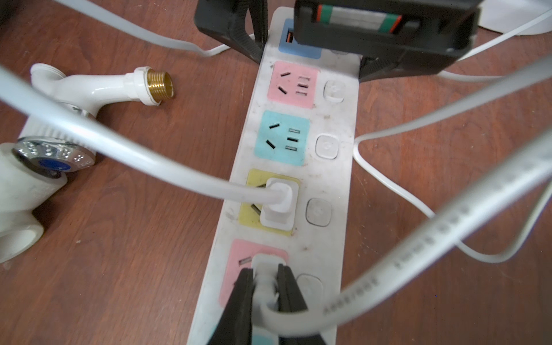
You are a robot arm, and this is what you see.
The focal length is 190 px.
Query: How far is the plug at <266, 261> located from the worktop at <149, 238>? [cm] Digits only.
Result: 9.3
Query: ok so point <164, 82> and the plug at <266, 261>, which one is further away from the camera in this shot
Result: point <164, 82>
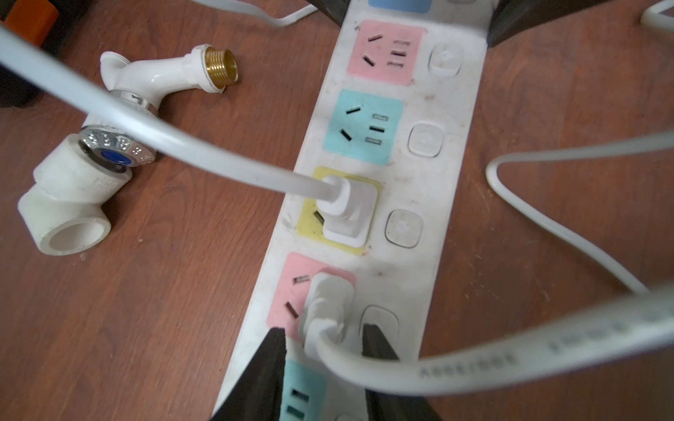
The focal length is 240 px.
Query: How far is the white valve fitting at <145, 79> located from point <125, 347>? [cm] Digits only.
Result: 16.2
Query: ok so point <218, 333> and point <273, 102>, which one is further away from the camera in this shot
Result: point <273, 102>
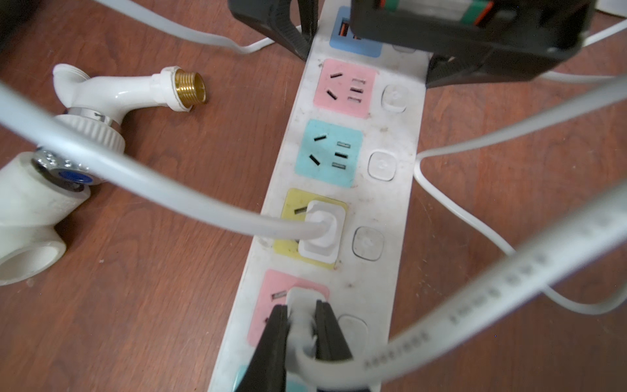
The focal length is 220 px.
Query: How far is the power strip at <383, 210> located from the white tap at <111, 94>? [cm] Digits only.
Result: 18.6
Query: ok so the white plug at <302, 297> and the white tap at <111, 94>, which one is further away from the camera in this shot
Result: white tap
